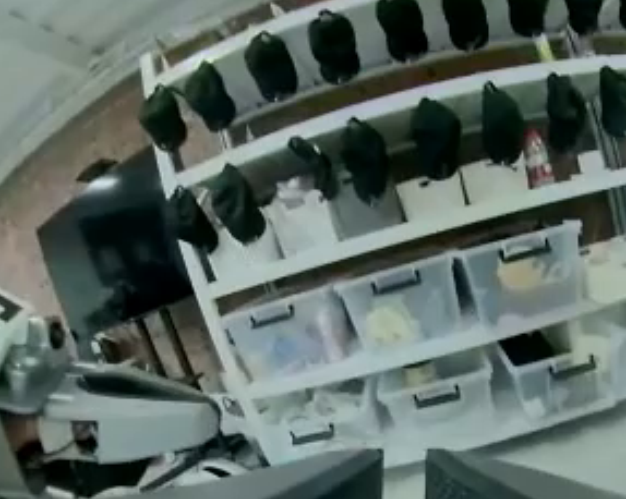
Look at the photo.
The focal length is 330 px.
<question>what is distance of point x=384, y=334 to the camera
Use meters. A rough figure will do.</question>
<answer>1.11 meters</answer>
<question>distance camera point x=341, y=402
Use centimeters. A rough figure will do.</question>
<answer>130 centimeters</answer>
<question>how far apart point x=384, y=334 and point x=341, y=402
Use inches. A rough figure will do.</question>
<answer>16 inches</answer>
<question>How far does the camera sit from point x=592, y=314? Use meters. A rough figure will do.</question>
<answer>0.96 meters</answer>
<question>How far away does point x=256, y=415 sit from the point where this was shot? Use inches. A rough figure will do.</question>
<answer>50 inches</answer>
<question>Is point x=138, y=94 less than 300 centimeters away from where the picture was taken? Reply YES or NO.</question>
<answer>YES</answer>
